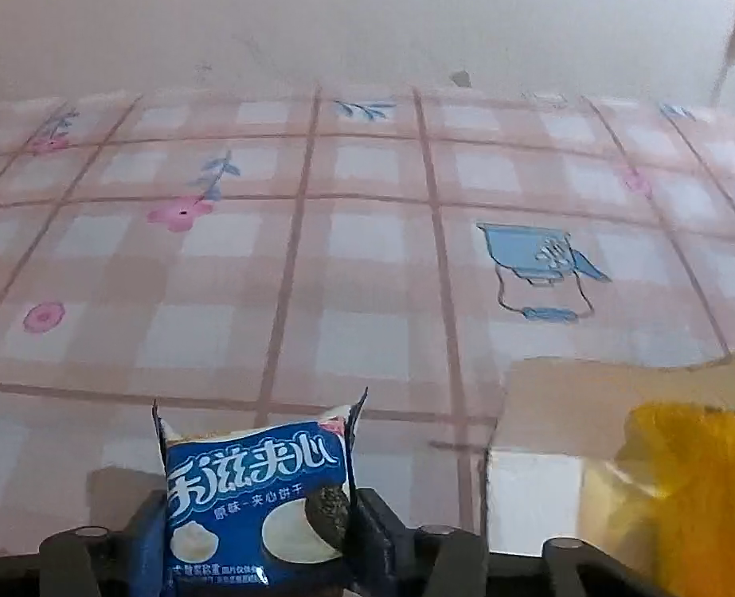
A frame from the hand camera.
Check if the spot at 232,216 is closer to camera than the spot at 291,64. (yes/no)

yes

Is the spot at 327,407 nearer to the point the photo was taken from than the spot at 618,164? (yes/no)

yes

what is distance of the spot at 641,437 to the camera
[mm] Leave out the unit.

155

